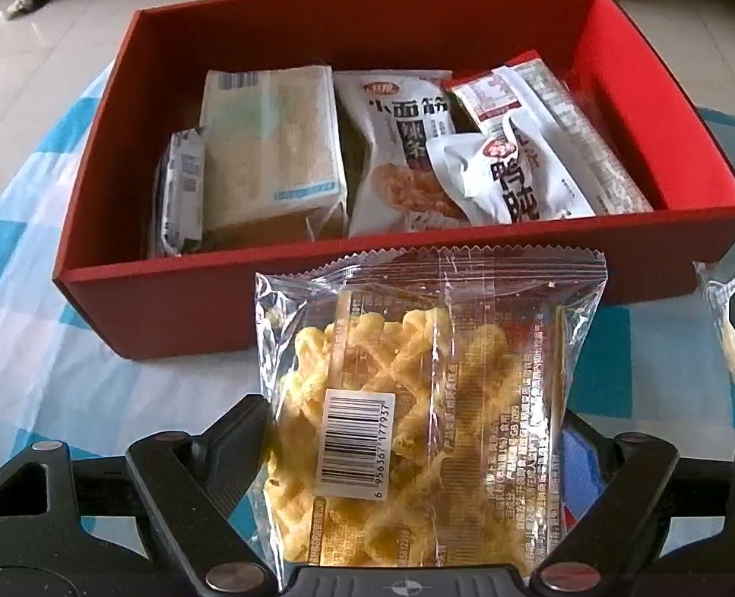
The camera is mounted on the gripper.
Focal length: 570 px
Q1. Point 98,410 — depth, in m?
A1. About 0.233 m

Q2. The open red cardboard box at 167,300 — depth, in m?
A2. About 0.203 m

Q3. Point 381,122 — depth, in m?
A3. About 0.278 m

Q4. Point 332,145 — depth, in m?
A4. About 0.255 m

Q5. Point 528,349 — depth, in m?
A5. About 0.136 m

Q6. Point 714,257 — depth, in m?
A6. About 0.226 m

